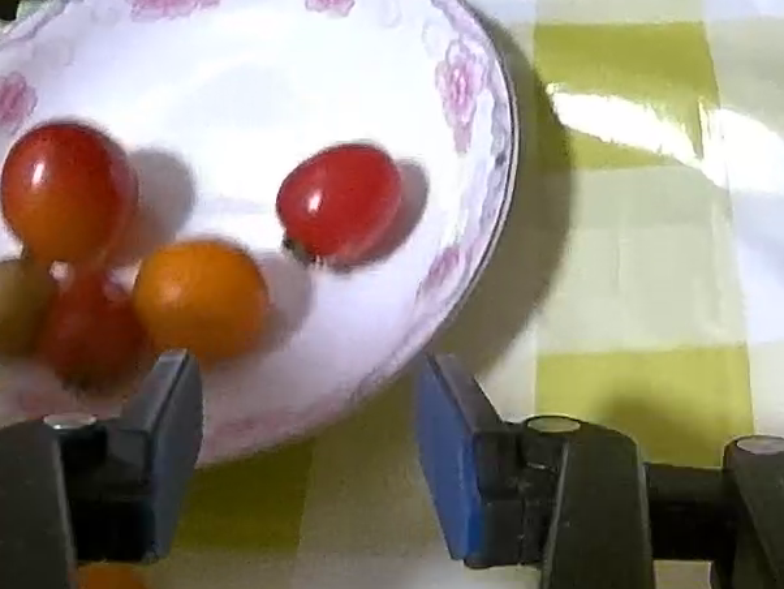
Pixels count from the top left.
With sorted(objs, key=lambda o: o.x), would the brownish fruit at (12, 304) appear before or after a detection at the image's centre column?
before
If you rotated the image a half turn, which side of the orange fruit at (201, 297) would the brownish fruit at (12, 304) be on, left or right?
right
